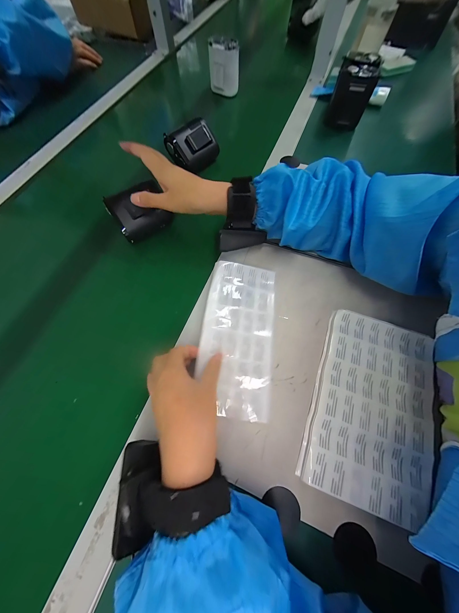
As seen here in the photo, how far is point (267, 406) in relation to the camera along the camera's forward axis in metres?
0.237

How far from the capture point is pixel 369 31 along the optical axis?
18.44 inches

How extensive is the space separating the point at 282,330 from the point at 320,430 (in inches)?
4.51

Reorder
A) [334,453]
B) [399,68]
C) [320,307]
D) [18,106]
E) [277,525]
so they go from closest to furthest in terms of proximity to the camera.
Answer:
1. [277,525]
2. [334,453]
3. [320,307]
4. [18,106]
5. [399,68]

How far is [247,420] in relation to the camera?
23.0 cm

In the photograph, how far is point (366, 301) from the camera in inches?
11.44

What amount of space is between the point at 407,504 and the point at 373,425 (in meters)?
0.067

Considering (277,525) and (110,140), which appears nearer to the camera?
(277,525)

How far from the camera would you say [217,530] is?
5.29 inches

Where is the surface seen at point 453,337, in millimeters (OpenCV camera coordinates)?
(223, 31, 207)

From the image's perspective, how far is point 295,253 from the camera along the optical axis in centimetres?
31.7

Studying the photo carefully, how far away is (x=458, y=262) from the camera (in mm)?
177

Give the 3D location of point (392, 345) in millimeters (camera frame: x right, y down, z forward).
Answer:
(201, 49, 256)

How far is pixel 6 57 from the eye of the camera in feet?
1.455

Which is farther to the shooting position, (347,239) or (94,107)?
(94,107)

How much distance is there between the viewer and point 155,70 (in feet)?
2.112

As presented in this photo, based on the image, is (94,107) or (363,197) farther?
(94,107)

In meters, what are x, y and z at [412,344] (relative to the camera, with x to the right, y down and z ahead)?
(0.225, 0.047, 0.255)

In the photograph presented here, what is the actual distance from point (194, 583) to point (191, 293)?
0.487m

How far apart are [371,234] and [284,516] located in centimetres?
31.0

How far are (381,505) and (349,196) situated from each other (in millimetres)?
332

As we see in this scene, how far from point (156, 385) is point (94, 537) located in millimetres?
153

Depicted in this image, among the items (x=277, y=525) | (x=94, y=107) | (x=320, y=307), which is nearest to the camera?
(x=277, y=525)
